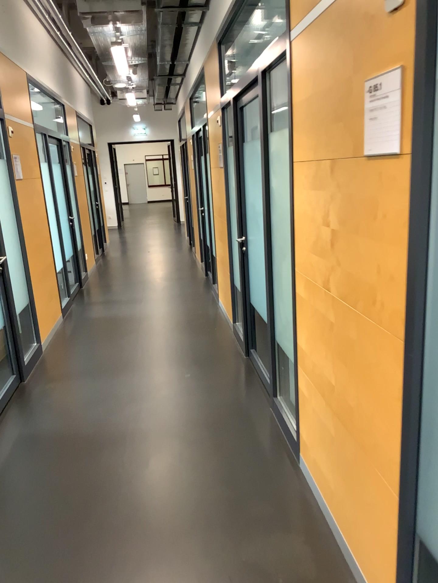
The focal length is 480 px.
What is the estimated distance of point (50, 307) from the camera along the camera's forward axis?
4.89 meters

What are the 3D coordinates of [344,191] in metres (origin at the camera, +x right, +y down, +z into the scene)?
(0.43, -0.32, 1.63)

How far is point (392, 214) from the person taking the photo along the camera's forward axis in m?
1.31

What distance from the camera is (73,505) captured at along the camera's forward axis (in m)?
2.36

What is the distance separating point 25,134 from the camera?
4250 mm

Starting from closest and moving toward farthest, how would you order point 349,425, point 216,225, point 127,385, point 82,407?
1. point 349,425
2. point 82,407
3. point 127,385
4. point 216,225

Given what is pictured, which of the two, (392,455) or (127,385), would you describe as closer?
(392,455)

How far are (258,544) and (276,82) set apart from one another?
249 cm

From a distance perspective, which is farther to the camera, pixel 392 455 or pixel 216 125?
pixel 216 125

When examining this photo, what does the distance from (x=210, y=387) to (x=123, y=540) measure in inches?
58.9

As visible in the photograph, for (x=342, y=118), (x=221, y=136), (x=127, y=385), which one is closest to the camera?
(x=342, y=118)

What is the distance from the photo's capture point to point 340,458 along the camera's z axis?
6.28 feet

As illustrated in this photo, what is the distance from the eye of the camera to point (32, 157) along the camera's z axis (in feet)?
14.3

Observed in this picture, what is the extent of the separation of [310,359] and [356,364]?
1.72 feet

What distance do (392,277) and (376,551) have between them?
0.96m

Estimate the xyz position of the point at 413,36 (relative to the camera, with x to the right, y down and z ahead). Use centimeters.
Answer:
(45, -57, 112)

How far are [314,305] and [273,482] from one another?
100 centimetres

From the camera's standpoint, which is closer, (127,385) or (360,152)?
(360,152)

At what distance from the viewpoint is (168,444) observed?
2836 mm

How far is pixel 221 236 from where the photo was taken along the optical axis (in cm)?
469

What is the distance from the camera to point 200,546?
207 cm

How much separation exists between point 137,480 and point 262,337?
1.54 m

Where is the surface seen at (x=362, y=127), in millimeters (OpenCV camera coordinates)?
(425, -463, 1420)
